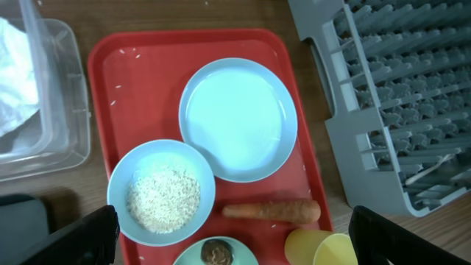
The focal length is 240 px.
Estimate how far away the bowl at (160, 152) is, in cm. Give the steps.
True span ≈ 12.0 cm
Edges: (140, 145), (184, 239)
Apparent span = √((184 - 140)² + (239 - 145)²) = 104 px
Distance = focal length × true span / apparent span = 240 × 12.0 / 104 = 27.7 cm
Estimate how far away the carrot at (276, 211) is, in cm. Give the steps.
True span ≈ 14.3 cm
Edges: (222, 211), (320, 211)
Apparent span = 320 - 222 = 98 px
Distance = focal length × true span / apparent span = 240 × 14.3 / 98 = 35.0 cm
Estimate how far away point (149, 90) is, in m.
0.330
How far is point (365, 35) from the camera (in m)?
0.477
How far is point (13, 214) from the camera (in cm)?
26.0
